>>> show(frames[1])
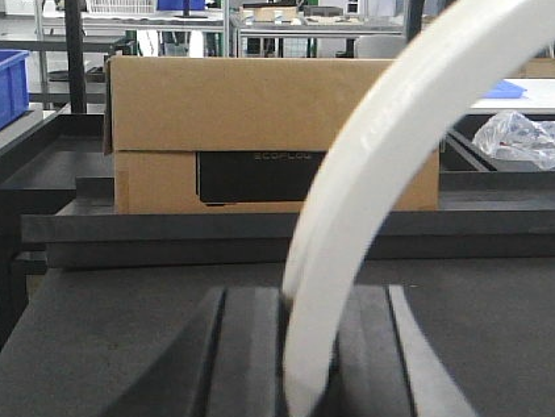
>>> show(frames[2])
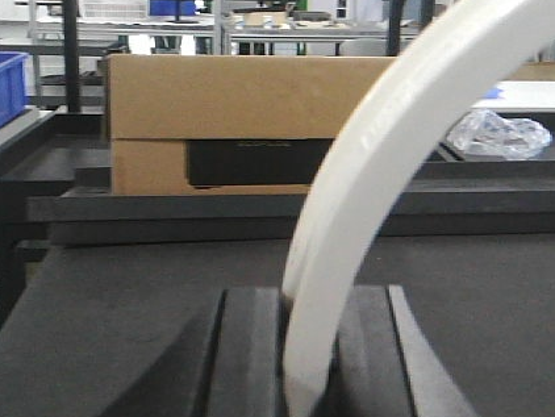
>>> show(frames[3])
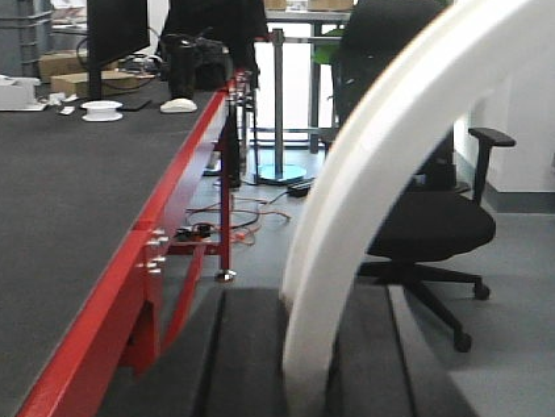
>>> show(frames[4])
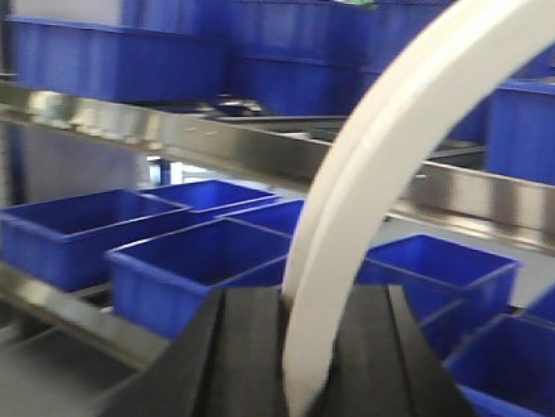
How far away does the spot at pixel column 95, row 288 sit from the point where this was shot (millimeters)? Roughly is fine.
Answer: The depth is 1882 millimetres.
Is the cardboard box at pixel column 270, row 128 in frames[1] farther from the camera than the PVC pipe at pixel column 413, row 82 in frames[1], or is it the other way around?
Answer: Looks like the cardboard box.
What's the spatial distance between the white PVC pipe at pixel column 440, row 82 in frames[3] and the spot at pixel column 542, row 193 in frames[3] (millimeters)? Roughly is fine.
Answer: They're about 3042 millimetres apart.
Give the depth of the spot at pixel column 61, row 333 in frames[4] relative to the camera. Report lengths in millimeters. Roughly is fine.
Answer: It's roughly 2243 millimetres from the lens.
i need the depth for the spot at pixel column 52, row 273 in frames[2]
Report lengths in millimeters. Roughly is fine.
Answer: The depth is 912 millimetres.
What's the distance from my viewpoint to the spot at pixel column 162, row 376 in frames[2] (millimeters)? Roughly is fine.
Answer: Roughly 84 millimetres.
